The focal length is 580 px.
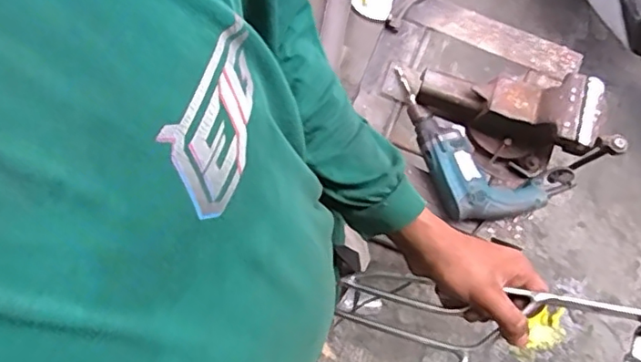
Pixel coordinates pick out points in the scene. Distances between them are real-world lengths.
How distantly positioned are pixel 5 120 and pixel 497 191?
3.226 feet

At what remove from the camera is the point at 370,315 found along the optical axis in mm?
1506

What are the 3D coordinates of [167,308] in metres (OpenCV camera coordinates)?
(-0.066, 0.055, 0.249)

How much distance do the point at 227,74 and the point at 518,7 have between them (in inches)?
68.04

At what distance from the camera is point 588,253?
1580 mm

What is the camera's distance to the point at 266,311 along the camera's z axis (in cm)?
31.6

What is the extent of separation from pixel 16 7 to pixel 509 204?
3.228 ft

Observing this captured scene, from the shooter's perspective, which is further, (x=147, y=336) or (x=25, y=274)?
(x=147, y=336)

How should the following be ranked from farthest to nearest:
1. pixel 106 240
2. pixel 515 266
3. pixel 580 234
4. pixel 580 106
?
pixel 580 234 > pixel 580 106 > pixel 515 266 > pixel 106 240

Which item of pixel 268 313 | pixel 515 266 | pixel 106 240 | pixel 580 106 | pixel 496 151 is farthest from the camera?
pixel 496 151

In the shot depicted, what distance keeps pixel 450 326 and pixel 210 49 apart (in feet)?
4.58

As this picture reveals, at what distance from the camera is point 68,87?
195 mm

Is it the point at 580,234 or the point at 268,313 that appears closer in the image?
the point at 268,313

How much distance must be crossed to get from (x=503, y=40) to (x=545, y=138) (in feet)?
0.86

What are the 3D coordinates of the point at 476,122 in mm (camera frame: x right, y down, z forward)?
(293, -110, 1097)

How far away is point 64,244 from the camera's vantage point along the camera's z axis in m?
0.20

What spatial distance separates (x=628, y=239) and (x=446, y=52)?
2.373ft

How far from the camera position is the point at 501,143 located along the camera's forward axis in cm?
110.4

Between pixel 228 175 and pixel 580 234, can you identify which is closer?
pixel 228 175

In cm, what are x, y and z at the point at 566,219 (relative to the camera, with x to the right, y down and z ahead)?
(66.4, 10.3, 158.7)

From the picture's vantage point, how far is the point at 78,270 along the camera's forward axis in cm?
20.8

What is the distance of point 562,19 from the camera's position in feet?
5.87

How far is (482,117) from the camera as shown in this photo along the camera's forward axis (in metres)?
1.07
